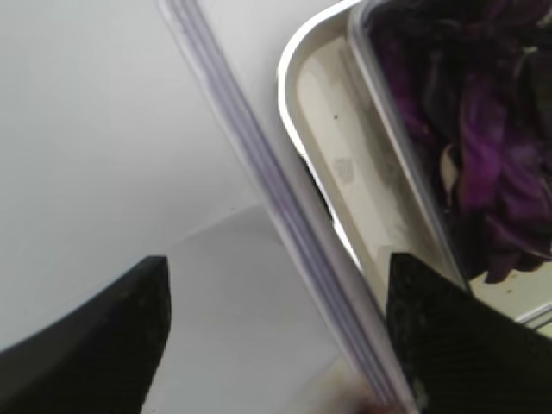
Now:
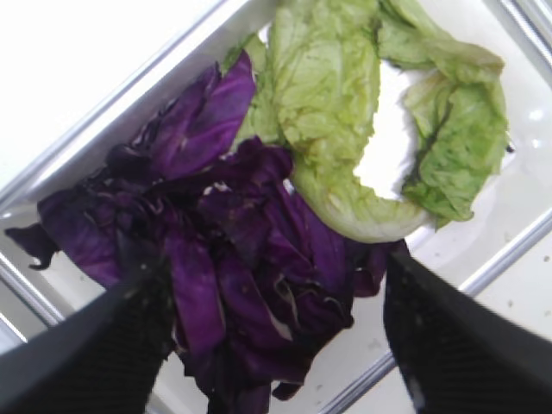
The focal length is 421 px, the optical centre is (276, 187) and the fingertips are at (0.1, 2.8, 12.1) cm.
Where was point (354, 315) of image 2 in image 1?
out of view
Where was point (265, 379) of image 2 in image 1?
[514, 248]
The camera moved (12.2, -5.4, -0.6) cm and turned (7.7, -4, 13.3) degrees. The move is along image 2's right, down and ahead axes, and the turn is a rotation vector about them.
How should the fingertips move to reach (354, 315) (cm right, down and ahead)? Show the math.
In image 1: out of view, so can't triangulate
Estimated depth ≈ 19.9 cm
Right of the camera = (x − centre x) × depth ÷ focal length = (354 − 276) × 19.9 ÷ 421 = 3.7 cm
Down from the camera = (y − centre y) × depth ÷ focal length = (315 − 187) × 19.9 ÷ 421 = 6.1 cm
Offset = (right, down, depth) − fingertips = (3.7, 6.1, 19.9) − (0.1, 2.8, 12.1) = (3.6, 3.3, 7.8) cm
Between the fingers? no
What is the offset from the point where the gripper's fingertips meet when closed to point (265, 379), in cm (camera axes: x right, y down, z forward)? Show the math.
In image 1: (514, 248)
Lens distortion: small
With the camera's turn undone = (514, 248) rotated by (-7.7, 4, -13.3) degrees = (575, 246)
Shift in x = 575 − 265 = 310 px
Pixels from centre = 575 − 276 = 299 px
Depth = (focal length × move right − pixels from centre × move ahead) ÷ shift = (421 × 12.2 − 299 × (-0.6)) ÷ 310 = (5136.2 − (-179.4)) ÷ 310 = 5315.6 ÷ 310 = 17.1 cm
Right of the camera = (x − centre x) × depth ÷ focal length = (265 − 276) × 17.1 ÷ 421 = -0.4 cm
Down from the camera = (y − centre y) × depth ÷ focal length = (379 − 187) × 17.1 ÷ 421 = 7.8 cm
Offset = (right, down, depth) − fingertips = (-0.4, 7.8, 17.1) − (0.1, 2.8, 12.1) = (-0.5, 5.0, 5.0) cm
Between the fingers? no
